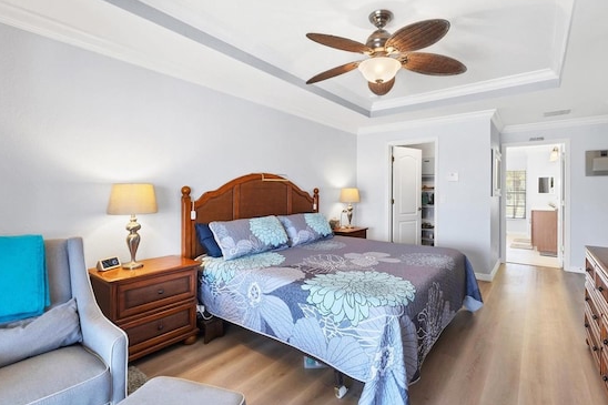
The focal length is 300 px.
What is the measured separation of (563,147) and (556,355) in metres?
3.71

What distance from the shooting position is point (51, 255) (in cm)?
191

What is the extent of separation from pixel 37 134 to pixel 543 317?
449 centimetres

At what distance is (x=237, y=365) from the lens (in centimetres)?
227

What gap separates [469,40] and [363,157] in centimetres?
286

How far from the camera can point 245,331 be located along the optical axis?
2791mm

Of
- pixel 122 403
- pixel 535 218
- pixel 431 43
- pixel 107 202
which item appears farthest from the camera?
pixel 535 218

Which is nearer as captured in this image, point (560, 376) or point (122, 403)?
point (122, 403)

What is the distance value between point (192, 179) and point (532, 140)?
508 cm

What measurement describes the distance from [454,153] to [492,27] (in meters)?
2.20

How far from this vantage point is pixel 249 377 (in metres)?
2.12

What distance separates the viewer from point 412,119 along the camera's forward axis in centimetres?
442

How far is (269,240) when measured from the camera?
2.97m

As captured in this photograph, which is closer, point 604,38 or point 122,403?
point 122,403

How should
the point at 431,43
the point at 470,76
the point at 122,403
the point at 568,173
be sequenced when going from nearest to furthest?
the point at 122,403 < the point at 431,43 < the point at 470,76 < the point at 568,173

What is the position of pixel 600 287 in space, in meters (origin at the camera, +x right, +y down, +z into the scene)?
(1.91, 0.55, 1.85)

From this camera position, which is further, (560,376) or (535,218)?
(535,218)

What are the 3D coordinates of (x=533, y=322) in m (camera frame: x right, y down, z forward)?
(2.19, 1.14, 2.80)

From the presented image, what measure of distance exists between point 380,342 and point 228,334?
1.62 metres

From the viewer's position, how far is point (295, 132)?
402 centimetres

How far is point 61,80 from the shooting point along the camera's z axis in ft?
7.27

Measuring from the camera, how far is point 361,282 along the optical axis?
2.00 m

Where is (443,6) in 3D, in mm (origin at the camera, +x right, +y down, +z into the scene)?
(965, -1359, 1982)
